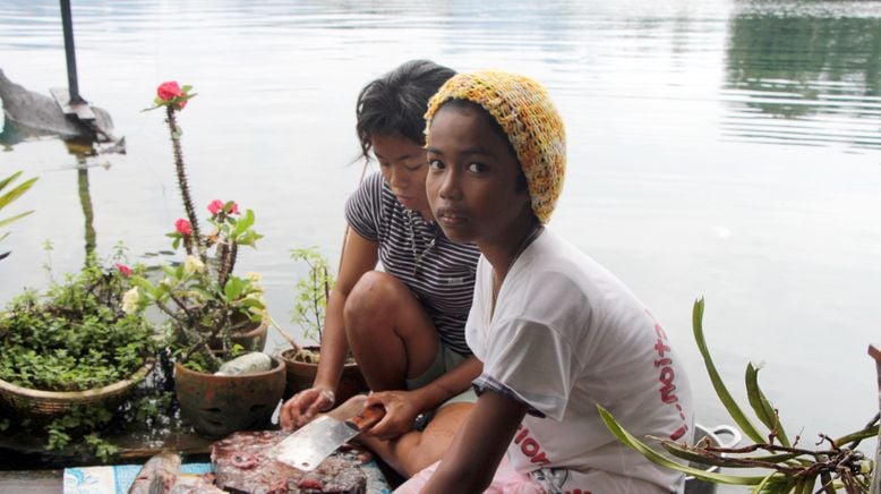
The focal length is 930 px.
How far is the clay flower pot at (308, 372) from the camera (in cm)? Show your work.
Endpoints: (286, 382), (366, 385)
Real size ≈ 23.8 cm
Size in the image = √((366 − 286)² + (385 − 382)²) = 80 px
Depth = focal length × real size / size in the image = 930 × 23.8 / 80 = 276.7 cm
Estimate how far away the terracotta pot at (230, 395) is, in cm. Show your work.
Endpoints: (174, 388), (285, 388)
Real size ≈ 30.0 cm
Size in the image = 285 − 174 = 111 px
Depth = focal length × real size / size in the image = 930 × 30.0 / 111 = 251.4 cm
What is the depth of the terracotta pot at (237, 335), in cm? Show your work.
Endpoints: (212, 340), (266, 340)
Real size ≈ 16.8 cm
Size in the image = 266 − 212 = 54 px
Depth = focal length × real size / size in the image = 930 × 16.8 / 54 = 289.3 cm
